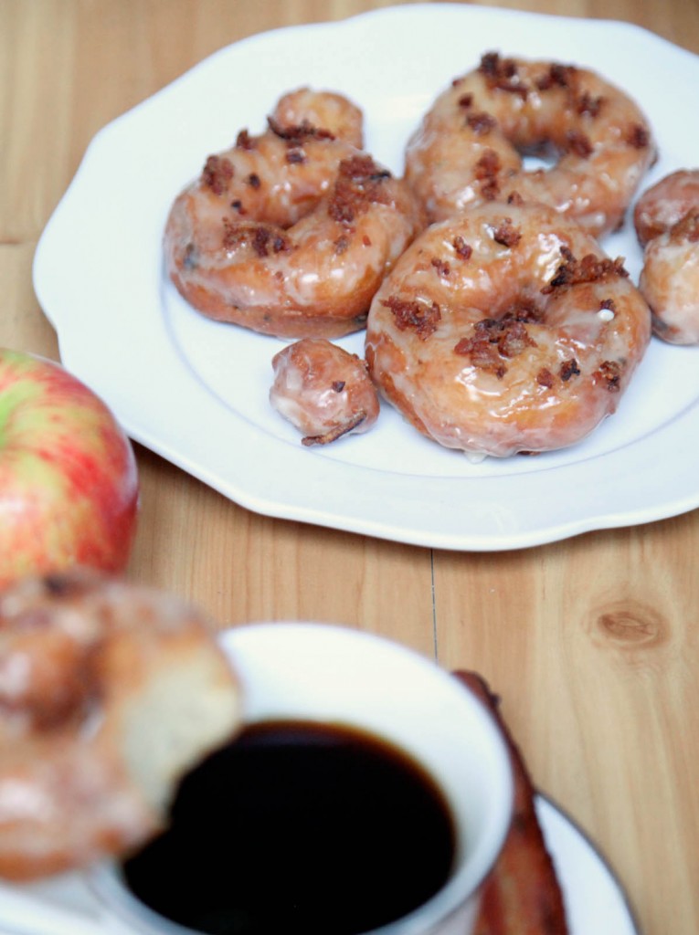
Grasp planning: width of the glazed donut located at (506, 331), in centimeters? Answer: Approx. 8.2 centimeters.
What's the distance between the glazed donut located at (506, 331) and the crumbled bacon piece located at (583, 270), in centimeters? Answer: Approx. 3.9 centimeters.
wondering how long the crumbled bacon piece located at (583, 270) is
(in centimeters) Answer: Approx. 2.5 centimeters.
